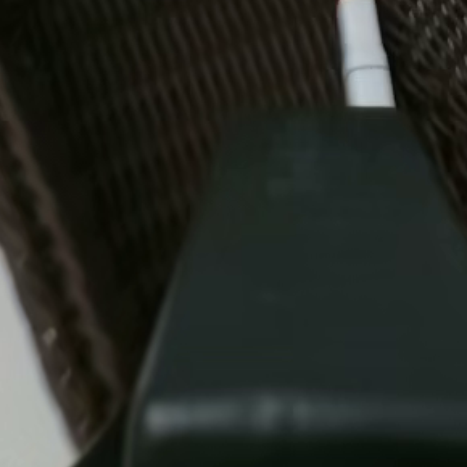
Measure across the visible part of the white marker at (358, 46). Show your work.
Real span: about 1.5 cm
Edge pixels: (342, 49), (382, 43)
Span in the image = sqrt((382 - 342)^2 + (49 - 43)^2) = 40 px
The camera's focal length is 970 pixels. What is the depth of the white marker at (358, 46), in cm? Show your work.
Depth = focal length * real span / span in the image = 970 * 1.5 / 40 = 36.4 cm
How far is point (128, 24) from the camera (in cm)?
36.0
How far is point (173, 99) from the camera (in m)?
0.352
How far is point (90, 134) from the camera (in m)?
0.341
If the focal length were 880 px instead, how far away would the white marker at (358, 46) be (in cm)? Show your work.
Depth = focal length * real span / span in the image = 880 * 1.5 / 40 = 33.0 cm
